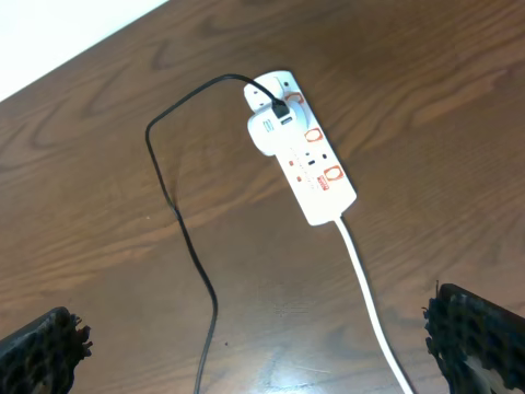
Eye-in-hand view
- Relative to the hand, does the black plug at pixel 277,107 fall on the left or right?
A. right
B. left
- A
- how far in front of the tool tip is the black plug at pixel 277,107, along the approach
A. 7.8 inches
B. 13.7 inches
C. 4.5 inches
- B
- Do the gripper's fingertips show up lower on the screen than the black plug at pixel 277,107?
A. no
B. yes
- B
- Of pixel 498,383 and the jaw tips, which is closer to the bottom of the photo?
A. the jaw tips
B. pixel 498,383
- B
